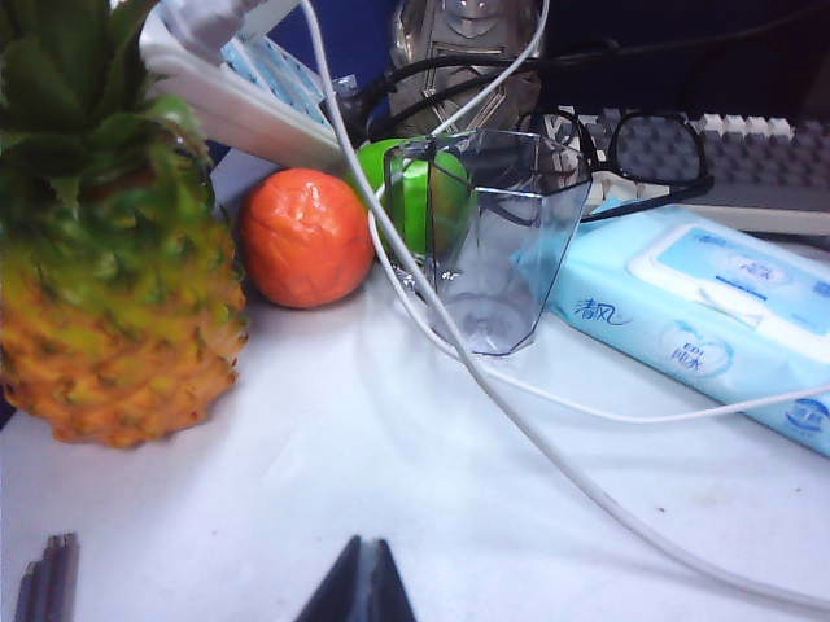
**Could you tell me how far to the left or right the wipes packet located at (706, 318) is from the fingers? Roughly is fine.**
The sideways correction needed to align the end effector with the wipes packet located at (706, 318) is 6 inches right.

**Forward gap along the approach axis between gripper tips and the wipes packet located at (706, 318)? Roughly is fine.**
For the fingertips to be even with the wipes packet located at (706, 318), the arm must advance 8 inches.

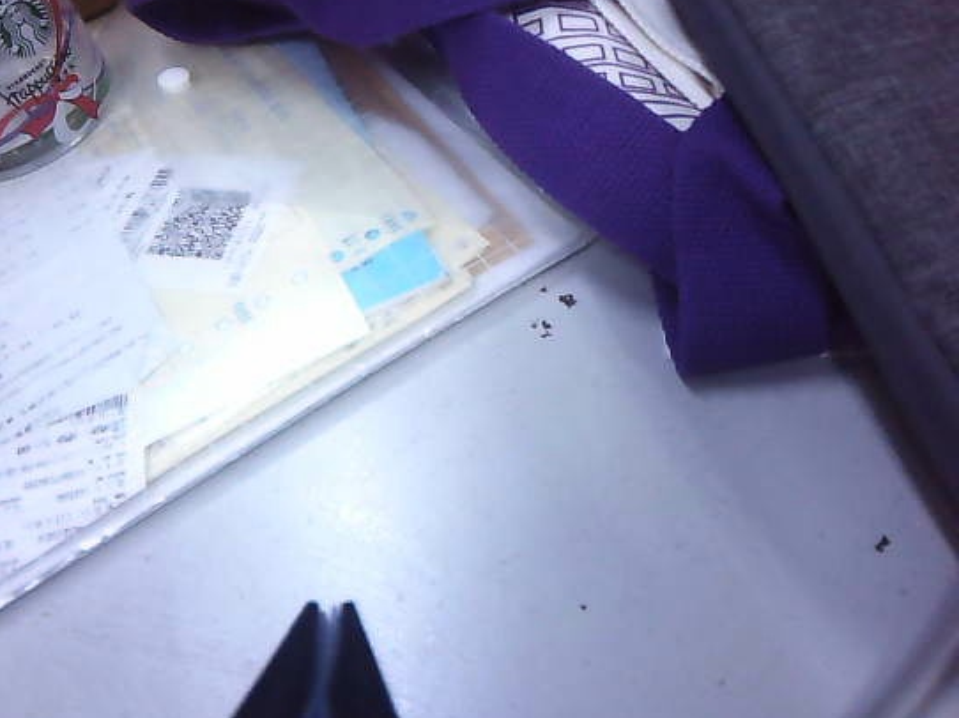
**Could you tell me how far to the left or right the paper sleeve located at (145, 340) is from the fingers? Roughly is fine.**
The sideways correction needed to align the end effector with the paper sleeve located at (145, 340) is 3 inches left.

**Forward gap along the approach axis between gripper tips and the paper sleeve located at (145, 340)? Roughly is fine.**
For the fingertips to be even with the paper sleeve located at (145, 340), the arm must advance 5 inches.

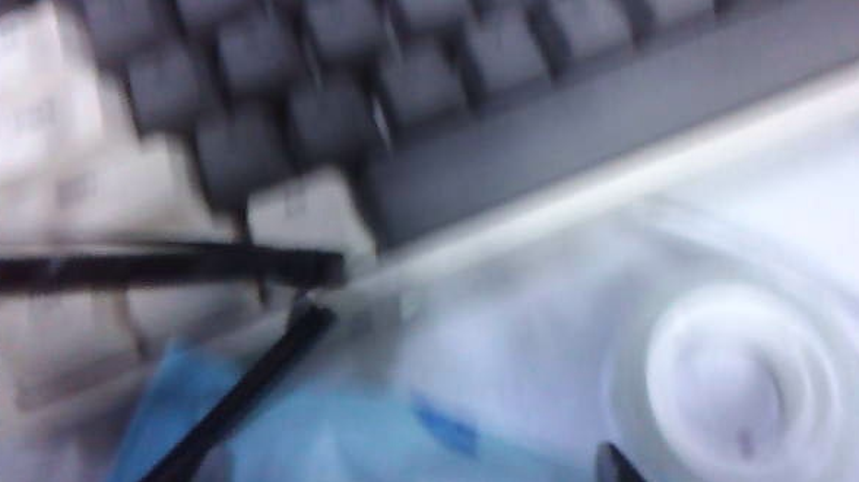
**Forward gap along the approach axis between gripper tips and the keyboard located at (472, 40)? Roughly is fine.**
For the fingertips to be even with the keyboard located at (472, 40), the arm must advance 3 inches.

